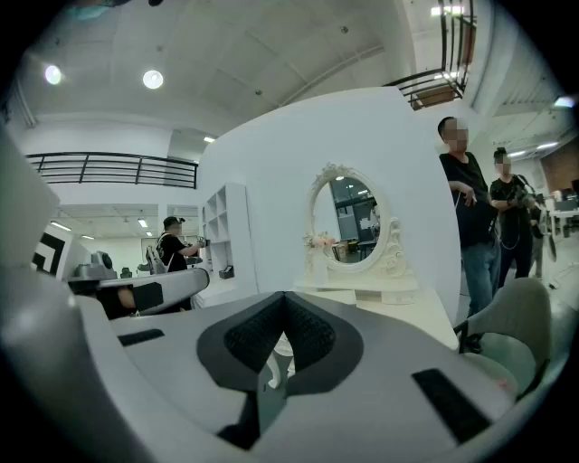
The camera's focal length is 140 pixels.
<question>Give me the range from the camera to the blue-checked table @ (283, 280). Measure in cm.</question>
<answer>Not in this picture</answer>
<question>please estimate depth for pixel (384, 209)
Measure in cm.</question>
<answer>64.6 cm</answer>
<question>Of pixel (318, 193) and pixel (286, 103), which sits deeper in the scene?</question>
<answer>Pixel (286, 103)</answer>
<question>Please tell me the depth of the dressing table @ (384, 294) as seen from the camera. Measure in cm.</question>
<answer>54.8 cm</answer>
